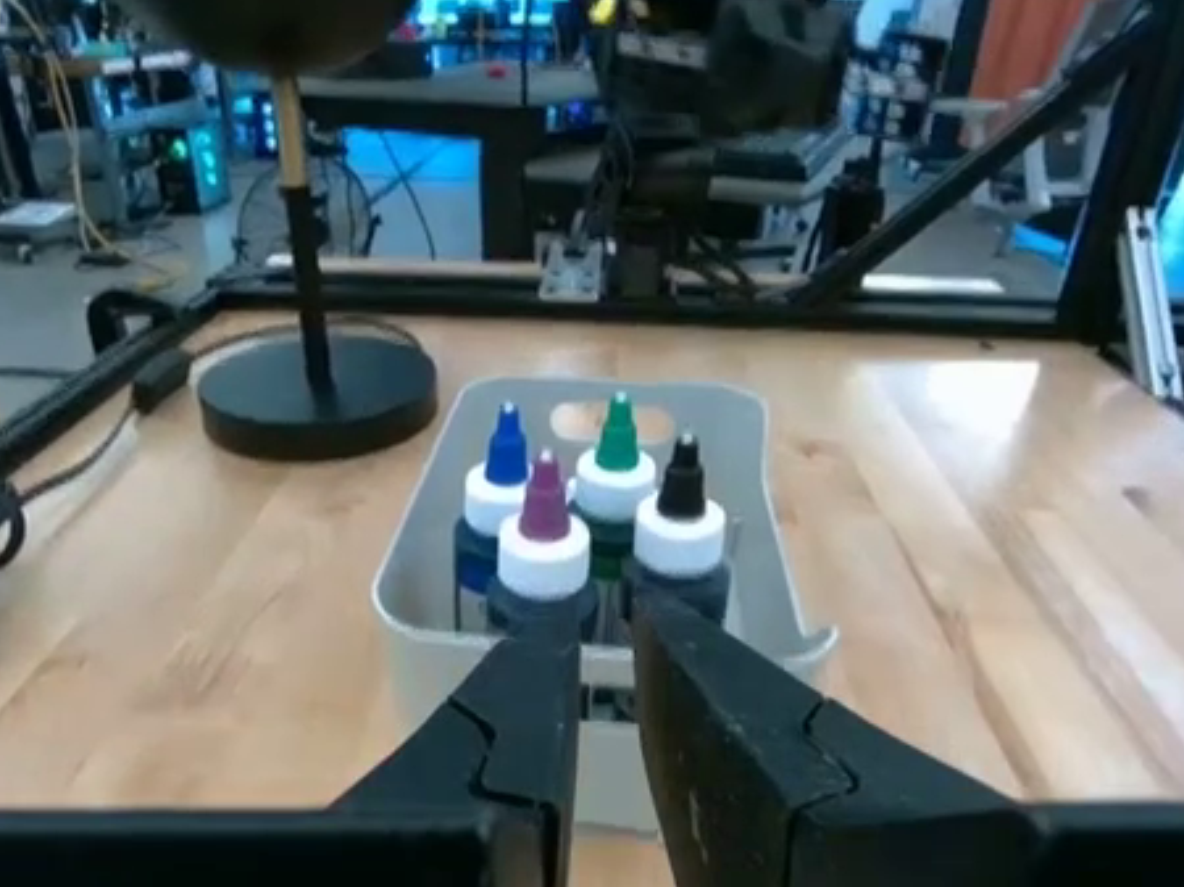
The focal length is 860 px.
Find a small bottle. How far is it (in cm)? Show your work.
Pixel: (543, 590)
Endpoints: (498, 544), (588, 544)
Size in pixels = 588 - 498 = 90 px
True size ≈ 2.7 cm
Depth = focal length * true size / size in pixels = 860 * 2.7 / 90 = 25.8 cm
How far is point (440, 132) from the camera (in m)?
1.13
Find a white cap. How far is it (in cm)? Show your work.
Pixel: (677, 543)
Endpoints: (635, 536), (724, 536)
Size in pixels = 724 - 635 = 89 px
True size ≈ 2.7 cm
Depth = focal length * true size / size in pixels = 860 * 2.7 / 89 = 26.1 cm
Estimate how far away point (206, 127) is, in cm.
423.5
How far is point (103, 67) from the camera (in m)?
3.50
